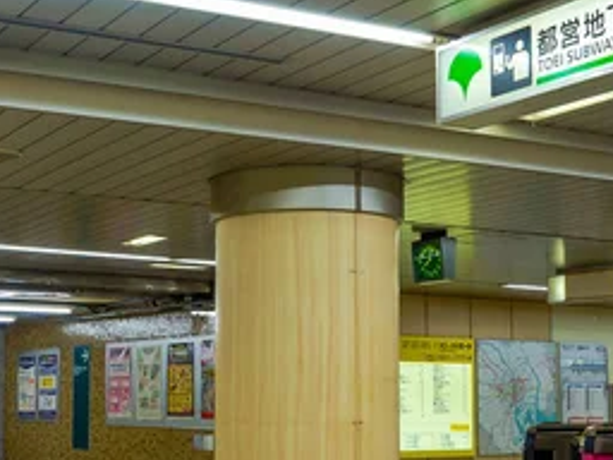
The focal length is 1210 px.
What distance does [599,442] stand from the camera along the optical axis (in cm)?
1519

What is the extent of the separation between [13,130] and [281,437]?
2.44m

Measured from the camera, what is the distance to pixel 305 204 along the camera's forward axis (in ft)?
24.9

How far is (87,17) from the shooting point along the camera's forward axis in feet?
17.6

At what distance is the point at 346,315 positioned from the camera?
24.7ft

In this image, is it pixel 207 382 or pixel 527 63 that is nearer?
pixel 527 63

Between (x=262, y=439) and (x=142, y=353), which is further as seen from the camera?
(x=142, y=353)

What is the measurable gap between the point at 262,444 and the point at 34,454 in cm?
1569

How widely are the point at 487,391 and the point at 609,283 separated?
456 centimetres

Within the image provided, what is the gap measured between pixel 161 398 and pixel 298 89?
39.3 ft

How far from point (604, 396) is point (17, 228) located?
1195 centimetres

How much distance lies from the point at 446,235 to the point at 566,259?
3556 mm

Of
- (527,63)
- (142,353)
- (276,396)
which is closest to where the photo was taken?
(527,63)

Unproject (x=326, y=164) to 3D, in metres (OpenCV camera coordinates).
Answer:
(0.13, -0.41, 7.63)

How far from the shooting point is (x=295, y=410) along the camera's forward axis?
7.38 m

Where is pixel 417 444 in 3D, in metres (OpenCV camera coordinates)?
(1.63, 3.14, 17.71)

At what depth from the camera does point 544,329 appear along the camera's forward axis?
1951cm

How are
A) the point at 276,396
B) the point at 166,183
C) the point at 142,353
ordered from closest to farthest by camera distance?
the point at 276,396
the point at 166,183
the point at 142,353

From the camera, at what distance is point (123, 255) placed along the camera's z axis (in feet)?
44.0

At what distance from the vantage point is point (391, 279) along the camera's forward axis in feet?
25.5

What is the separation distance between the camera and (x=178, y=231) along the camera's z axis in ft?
37.9

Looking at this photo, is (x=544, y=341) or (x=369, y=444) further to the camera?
(x=544, y=341)

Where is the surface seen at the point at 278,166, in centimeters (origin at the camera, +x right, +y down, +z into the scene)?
(-18, -40, 767)
